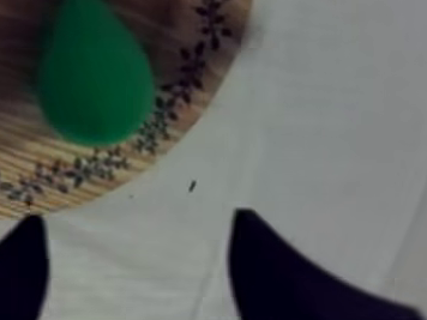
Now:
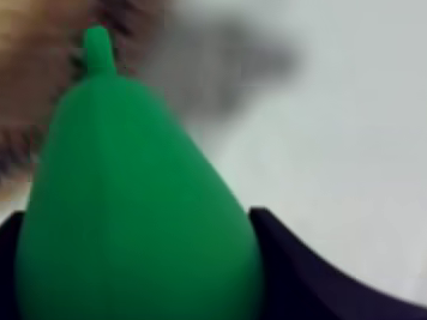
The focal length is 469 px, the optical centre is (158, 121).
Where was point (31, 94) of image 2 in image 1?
hidden
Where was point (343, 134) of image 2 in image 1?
[325, 178]
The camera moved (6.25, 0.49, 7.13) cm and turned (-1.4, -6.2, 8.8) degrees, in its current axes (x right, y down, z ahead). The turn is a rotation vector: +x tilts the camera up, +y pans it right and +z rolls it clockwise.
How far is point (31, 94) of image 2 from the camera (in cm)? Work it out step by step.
Same point in image 1: hidden, so can't triangulate
Depth ≈ 20.5 cm
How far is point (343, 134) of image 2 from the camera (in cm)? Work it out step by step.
Same point in image 1: (325, 178)
Lens distortion: too large to triangulate
Depth ≈ 25.4 cm
